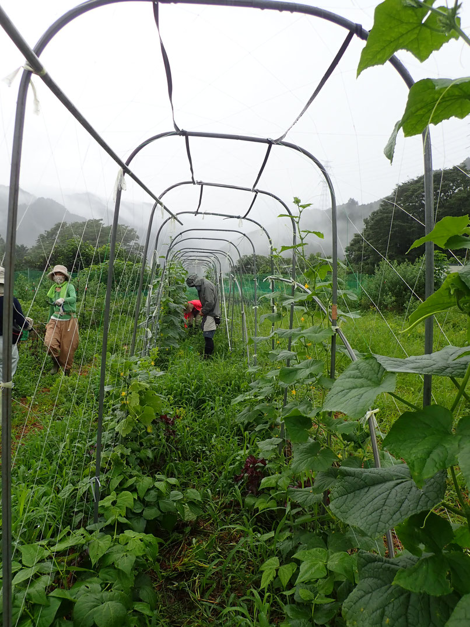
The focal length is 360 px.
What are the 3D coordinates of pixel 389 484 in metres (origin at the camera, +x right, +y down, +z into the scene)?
(0.33, 0.37, 0.77)

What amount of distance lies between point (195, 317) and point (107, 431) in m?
5.98

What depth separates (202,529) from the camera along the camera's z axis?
2.29 m

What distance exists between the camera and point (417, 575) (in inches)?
26.2

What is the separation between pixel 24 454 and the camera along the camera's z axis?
112 inches

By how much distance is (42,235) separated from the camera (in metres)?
1.80

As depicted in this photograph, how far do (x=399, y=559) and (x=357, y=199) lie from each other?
8.70ft

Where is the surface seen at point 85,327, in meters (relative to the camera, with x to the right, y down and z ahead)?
(-2.50, 0.23, 5.95)

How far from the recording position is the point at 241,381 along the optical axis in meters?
4.42

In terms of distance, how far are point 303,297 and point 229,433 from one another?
76.7 inches

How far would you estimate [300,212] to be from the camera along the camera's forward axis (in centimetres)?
201

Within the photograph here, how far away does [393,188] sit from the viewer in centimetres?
275

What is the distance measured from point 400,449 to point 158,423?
8.50 feet

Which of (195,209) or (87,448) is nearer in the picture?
(87,448)

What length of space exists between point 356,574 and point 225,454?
1.74 metres

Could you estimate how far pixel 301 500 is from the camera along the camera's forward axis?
164 cm

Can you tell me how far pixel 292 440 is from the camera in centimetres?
149

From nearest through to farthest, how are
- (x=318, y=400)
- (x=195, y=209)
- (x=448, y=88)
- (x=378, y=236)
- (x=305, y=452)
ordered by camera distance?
1. (x=448, y=88)
2. (x=305, y=452)
3. (x=318, y=400)
4. (x=378, y=236)
5. (x=195, y=209)

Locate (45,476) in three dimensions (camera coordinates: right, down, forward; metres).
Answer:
(-1.32, 1.13, 2.48)

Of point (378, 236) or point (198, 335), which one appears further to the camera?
point (198, 335)

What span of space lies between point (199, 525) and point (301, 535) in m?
0.82

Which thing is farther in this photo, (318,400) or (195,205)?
(195,205)

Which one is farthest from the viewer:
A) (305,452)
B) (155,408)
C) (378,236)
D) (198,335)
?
(198,335)
